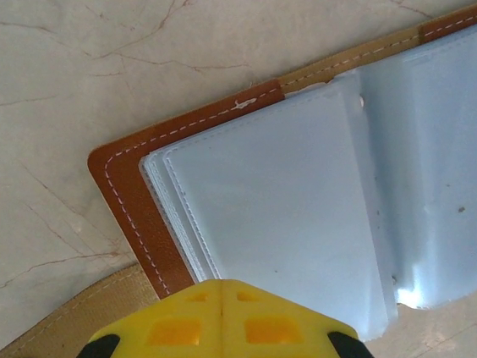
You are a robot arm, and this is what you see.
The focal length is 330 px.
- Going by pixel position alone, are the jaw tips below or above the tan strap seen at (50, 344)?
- The jaw tips appear above the tan strap seen at (50, 344) in the camera image.
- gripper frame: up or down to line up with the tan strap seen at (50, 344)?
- For pointing at the tan strap seen at (50, 344), the required vertical shift in the end effector's frame is down.
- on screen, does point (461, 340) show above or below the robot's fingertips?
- Point (461, 340) appears below the robot's fingertips in the picture.
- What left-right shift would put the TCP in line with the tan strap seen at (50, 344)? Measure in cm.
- For the tan strap seen at (50, 344): 5.7 centimeters left.
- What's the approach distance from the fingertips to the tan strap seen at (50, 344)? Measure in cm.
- 0.6 centimeters.
